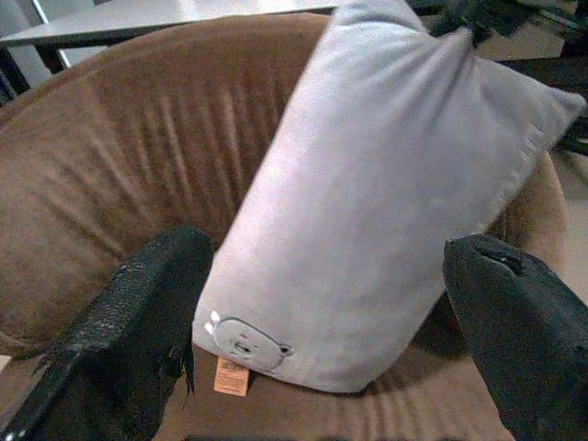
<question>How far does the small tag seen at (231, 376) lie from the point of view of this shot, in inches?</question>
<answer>18.9</answer>
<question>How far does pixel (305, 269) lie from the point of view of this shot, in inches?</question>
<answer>15.6</answer>
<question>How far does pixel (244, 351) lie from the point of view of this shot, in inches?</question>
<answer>17.7</answer>
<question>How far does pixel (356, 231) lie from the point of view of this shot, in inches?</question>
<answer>14.5</answer>
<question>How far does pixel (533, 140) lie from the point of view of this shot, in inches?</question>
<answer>13.4</answer>
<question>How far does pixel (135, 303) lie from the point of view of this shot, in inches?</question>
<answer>2.5</answer>
